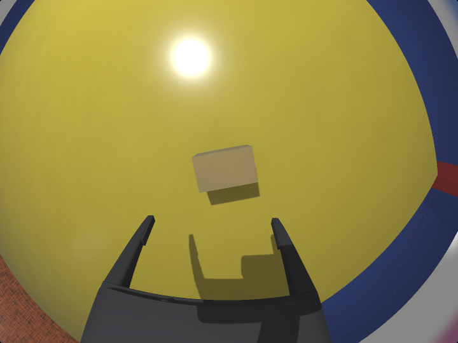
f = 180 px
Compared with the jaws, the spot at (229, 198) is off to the right.
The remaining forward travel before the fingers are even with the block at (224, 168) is 49 millimeters.
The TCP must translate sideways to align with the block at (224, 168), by 10 millimeters right.
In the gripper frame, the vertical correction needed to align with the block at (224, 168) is 17 millimeters up.
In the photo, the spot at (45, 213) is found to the left of the gripper.
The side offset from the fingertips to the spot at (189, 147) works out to 30 millimeters left.
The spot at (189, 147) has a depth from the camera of 193 millimeters.
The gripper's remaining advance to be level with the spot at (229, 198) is 72 millimeters.
